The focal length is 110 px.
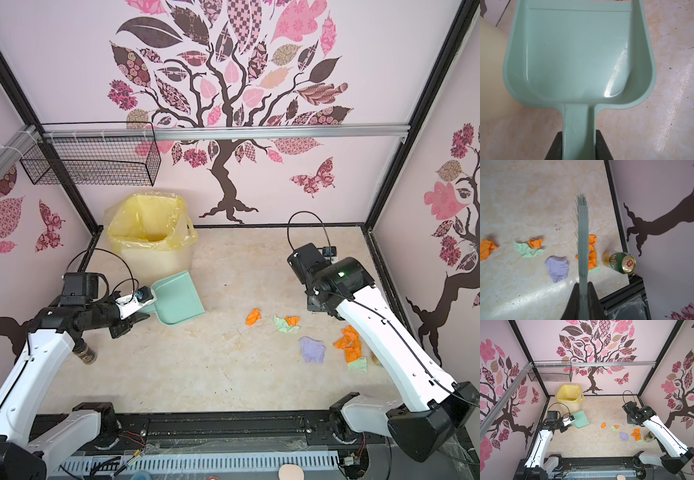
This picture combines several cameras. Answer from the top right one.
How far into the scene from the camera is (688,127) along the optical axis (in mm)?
225

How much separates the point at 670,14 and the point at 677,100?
186 mm

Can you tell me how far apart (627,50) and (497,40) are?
0.638ft

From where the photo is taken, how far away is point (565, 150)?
7.6 centimetres

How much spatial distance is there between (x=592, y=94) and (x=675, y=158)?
0.221m

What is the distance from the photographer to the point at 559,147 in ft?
0.247

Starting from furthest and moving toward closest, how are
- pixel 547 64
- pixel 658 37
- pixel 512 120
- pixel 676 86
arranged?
pixel 512 120 > pixel 658 37 > pixel 676 86 > pixel 547 64

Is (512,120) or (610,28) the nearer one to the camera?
(610,28)

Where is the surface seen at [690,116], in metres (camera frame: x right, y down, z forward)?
(0.195, 0.064, 0.228)

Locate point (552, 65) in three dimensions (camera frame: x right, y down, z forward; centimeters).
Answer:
(-4.0, -1.6, 12.2)

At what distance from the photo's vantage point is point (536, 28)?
0.124 metres

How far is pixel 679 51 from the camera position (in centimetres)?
25.3

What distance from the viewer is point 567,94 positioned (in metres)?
0.119

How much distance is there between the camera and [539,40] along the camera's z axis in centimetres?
12.3

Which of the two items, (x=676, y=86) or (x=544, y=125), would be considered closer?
(x=676, y=86)

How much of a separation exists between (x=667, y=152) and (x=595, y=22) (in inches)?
10.08

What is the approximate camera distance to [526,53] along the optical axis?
119 millimetres

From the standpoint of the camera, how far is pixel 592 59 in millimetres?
127

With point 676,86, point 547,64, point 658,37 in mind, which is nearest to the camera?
point 547,64

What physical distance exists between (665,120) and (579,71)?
0.215 metres

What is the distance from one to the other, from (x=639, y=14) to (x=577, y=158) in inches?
5.77

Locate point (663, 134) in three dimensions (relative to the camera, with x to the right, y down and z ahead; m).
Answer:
(0.147, 0.099, 0.230)
